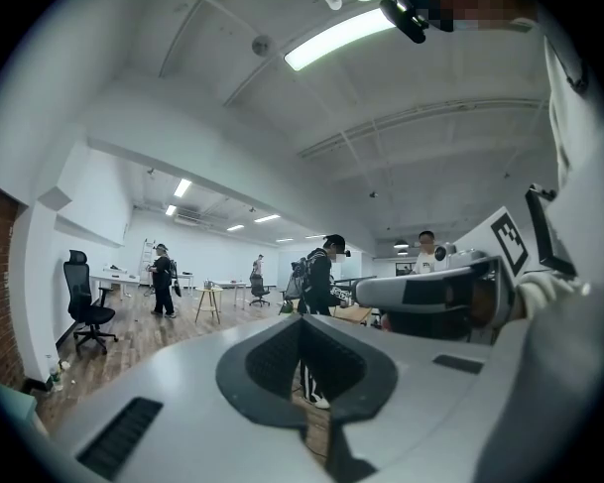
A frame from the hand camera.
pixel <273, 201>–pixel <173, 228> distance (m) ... 5.52
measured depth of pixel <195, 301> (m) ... 3.92
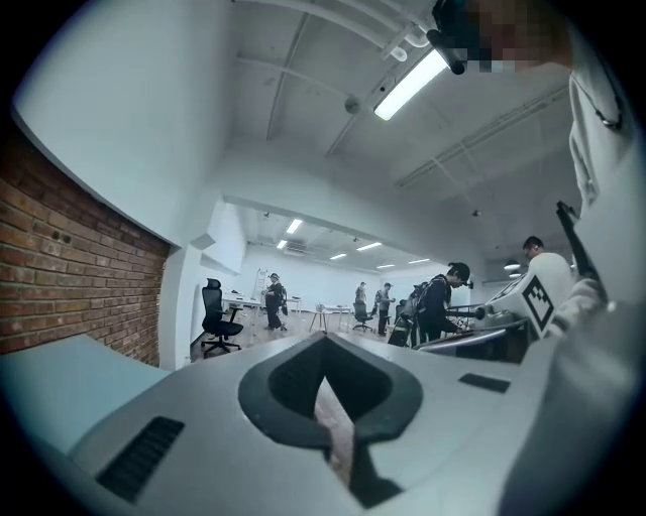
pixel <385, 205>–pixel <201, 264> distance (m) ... 3.29
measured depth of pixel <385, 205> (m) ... 2.55
